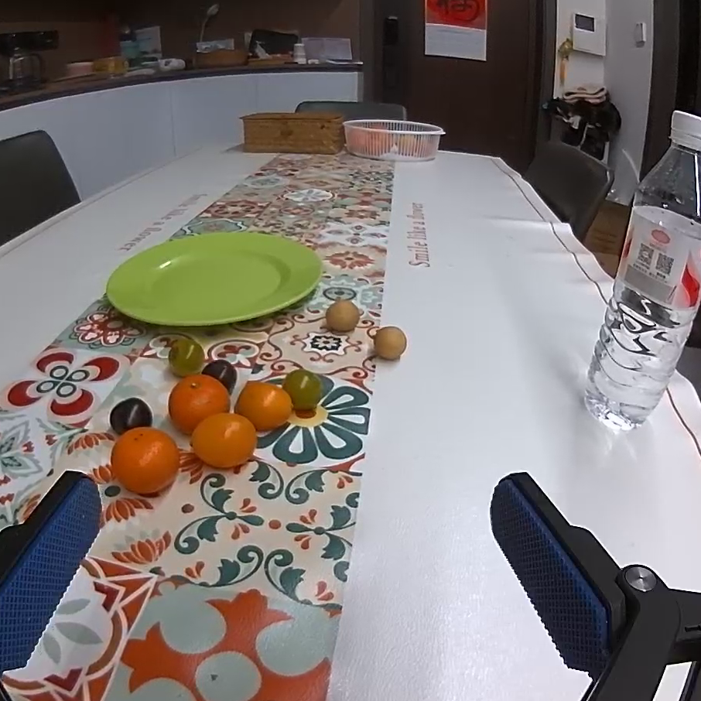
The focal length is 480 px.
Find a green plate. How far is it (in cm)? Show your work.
Pixel: (209, 279)
Edge pixels: (106, 289), (321, 268)
Apparent span = sqrt((321 - 106)^2 + (289 - 268)^2) = 216 px
True span: about 21.9 cm
Distance from the camera = focal length * true span / apparent span = 480 * 21.9 / 216 = 48.7 cm
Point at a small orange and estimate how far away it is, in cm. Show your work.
Pixel: (221, 440)
Edge pixels: (191, 441), (256, 441)
Apparent span = 256 - 191 = 65 px
True span: about 3.8 cm
Distance from the camera = focal length * true span / apparent span = 480 * 3.8 / 65 = 28.1 cm
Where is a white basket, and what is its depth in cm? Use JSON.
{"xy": [376, 140], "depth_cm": 109.0}
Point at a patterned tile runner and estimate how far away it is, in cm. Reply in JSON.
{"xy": [179, 671], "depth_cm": 16.7}
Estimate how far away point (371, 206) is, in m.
0.734
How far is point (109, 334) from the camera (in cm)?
41.2
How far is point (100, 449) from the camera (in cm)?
28.8
